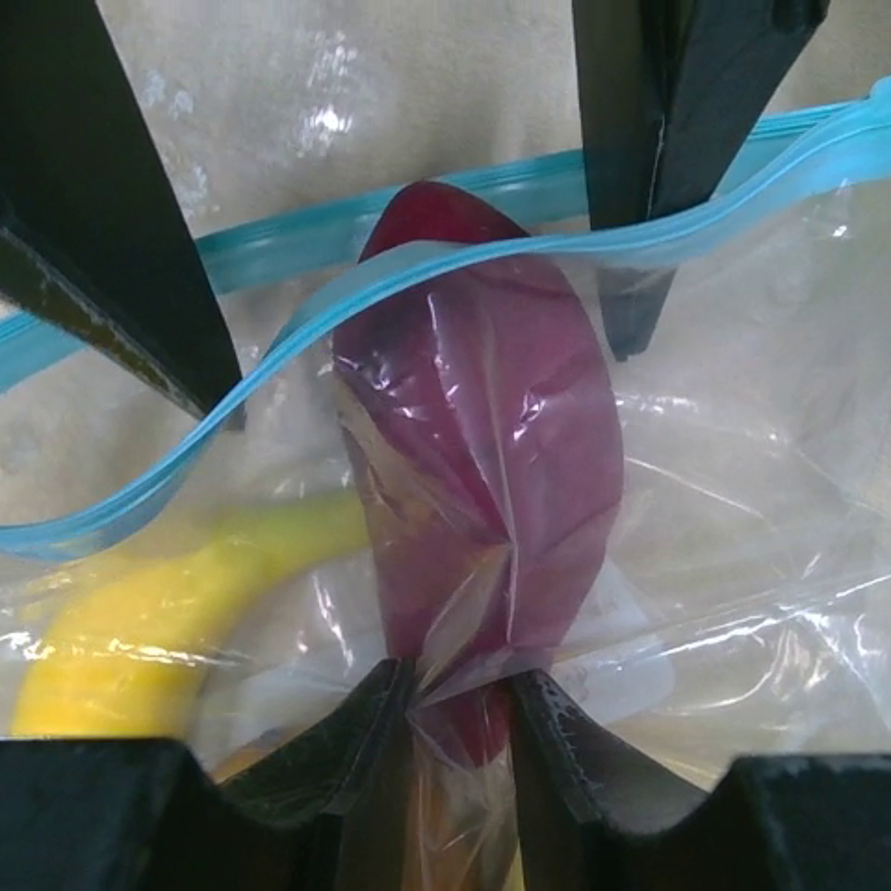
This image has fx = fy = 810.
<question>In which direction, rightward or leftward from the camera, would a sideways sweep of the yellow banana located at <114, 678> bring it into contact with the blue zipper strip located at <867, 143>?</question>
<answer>rightward</answer>
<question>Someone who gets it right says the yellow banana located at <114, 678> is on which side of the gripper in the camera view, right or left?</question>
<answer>left</answer>
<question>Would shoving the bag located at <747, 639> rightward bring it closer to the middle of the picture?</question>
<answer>no</answer>
